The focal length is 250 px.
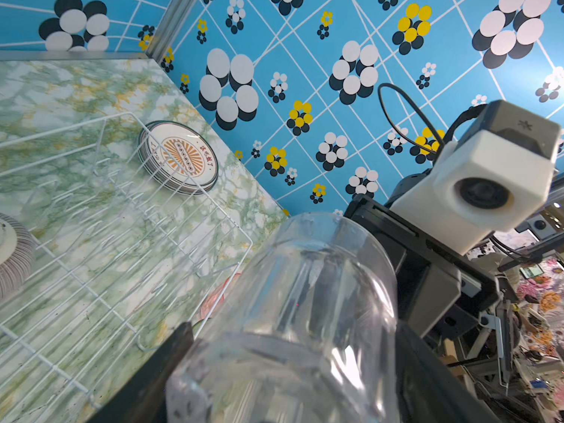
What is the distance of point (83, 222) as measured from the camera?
0.44 m

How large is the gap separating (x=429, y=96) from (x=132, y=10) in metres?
0.80

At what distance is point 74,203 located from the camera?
1.449ft

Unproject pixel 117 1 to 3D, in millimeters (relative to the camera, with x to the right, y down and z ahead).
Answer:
(-388, -464, 573)

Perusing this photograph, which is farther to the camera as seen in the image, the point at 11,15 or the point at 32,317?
the point at 11,15

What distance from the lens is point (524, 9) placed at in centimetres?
49.3

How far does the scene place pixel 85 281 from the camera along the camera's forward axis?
0.41 m

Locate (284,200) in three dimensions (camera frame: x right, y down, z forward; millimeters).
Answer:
(13, -42, 916)

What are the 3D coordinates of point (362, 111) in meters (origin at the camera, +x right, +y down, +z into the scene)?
(0.233, -0.270, 0.696)

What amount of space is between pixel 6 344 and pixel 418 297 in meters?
0.46

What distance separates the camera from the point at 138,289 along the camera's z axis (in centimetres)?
45.3

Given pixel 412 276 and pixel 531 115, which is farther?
pixel 412 276

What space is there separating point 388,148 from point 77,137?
74.6 cm

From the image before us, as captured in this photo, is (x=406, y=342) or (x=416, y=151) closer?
(x=406, y=342)

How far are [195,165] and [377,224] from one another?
0.57 metres

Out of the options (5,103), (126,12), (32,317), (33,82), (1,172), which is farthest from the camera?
(126,12)

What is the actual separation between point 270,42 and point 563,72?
2.322ft

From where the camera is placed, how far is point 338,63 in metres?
0.66

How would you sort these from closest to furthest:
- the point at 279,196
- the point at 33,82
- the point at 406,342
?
the point at 406,342, the point at 33,82, the point at 279,196

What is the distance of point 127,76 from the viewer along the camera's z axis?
65.2 centimetres

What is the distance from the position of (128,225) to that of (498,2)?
886 millimetres

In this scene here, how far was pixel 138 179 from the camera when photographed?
1.787 ft

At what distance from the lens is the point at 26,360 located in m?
0.33
